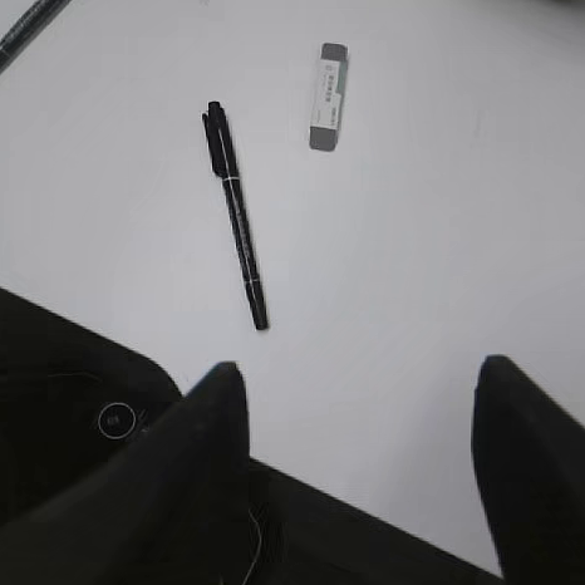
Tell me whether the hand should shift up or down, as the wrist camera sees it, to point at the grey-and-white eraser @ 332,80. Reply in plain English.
That's a move up.
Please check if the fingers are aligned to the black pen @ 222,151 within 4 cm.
Nope
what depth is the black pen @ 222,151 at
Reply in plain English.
Looks like 35.9 cm.
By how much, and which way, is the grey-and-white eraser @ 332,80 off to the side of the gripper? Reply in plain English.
For the grey-and-white eraser @ 332,80: 1.4 cm left.
